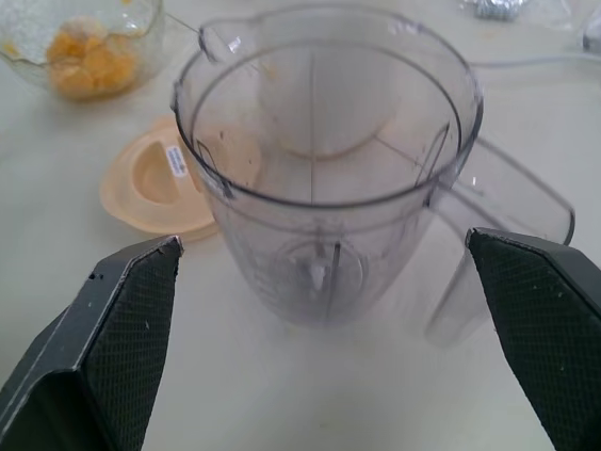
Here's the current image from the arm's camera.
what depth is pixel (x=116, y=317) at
Roughly 6 centimeters.
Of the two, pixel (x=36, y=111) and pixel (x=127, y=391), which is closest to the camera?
Pixel (x=127, y=391).
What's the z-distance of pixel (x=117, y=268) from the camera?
Roughly 7 centimeters.
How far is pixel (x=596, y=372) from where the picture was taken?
Roughly 6 centimeters.
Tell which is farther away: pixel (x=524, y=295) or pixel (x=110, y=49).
Pixel (x=110, y=49).
